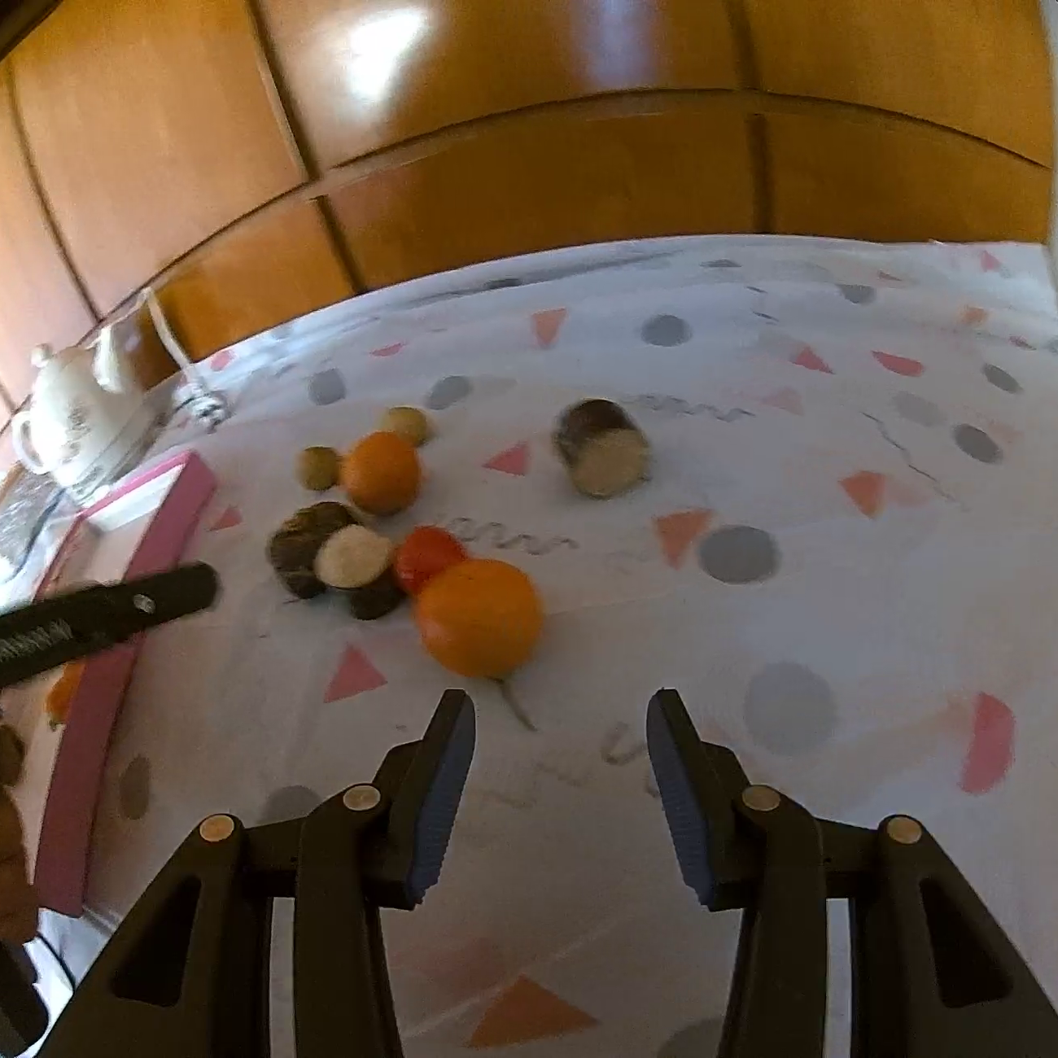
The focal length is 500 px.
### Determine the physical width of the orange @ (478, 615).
3.9 cm

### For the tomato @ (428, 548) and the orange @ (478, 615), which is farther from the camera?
the tomato

